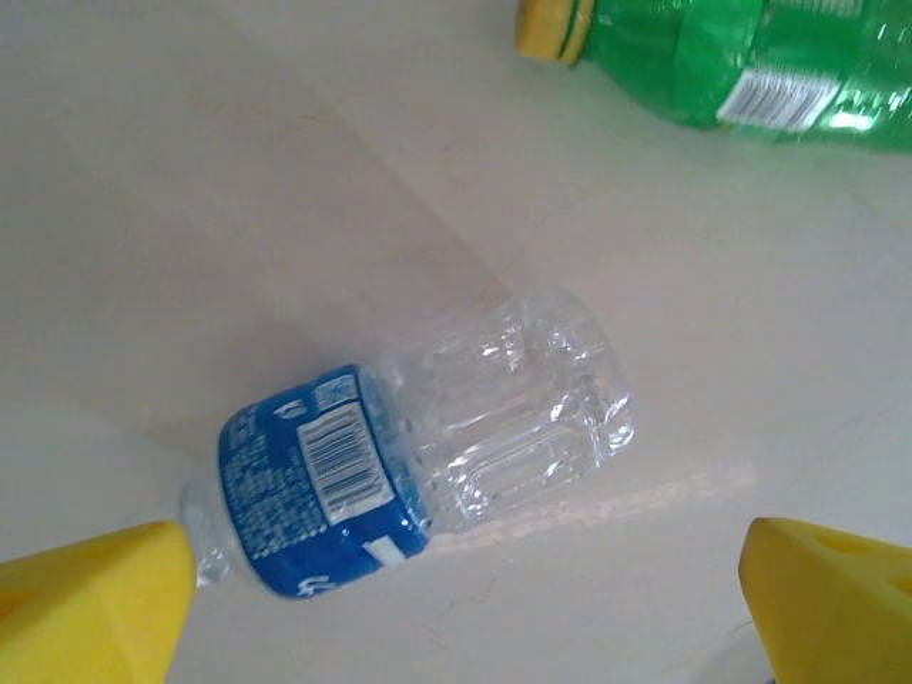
How far across, left or right, is the blue-capped bottle at column 401, row 449 from the jaws?

left: 0.017 m

How far left/right must the TCP travel to sit in line with the green bottle at column 780, row 70?

right: 0.090 m

Current distance from fingertips to the white barcode label at column 780, row 100?

0.161 m

The blue-capped bottle at column 401, row 449 is how far from the camera?

0.155 m

